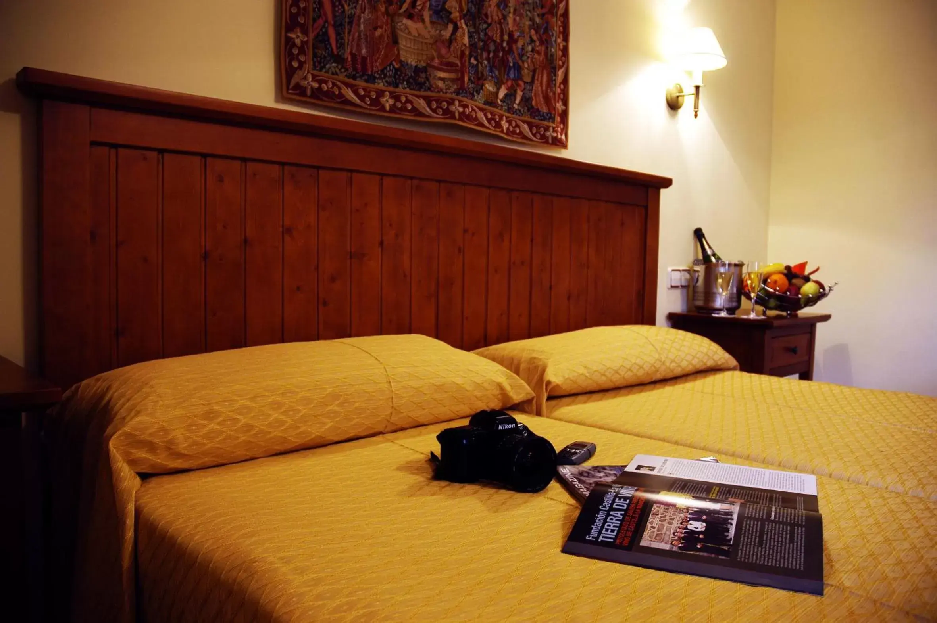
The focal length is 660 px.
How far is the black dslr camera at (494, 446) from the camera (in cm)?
105.5
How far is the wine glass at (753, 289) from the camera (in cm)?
263.7
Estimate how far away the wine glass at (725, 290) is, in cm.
272.3
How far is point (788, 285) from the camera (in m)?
2.621
